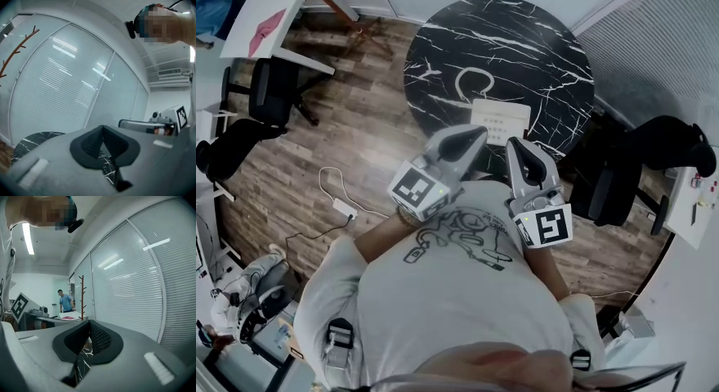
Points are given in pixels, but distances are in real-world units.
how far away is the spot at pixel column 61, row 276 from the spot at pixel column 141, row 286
around 3.80 m
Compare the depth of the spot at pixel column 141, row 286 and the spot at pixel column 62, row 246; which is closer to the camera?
the spot at pixel column 141, row 286
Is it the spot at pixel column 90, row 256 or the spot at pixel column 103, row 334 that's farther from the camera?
the spot at pixel column 90, row 256
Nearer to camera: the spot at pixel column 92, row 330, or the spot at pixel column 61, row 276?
the spot at pixel column 92, row 330
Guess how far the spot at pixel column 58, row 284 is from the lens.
around 2.91 m
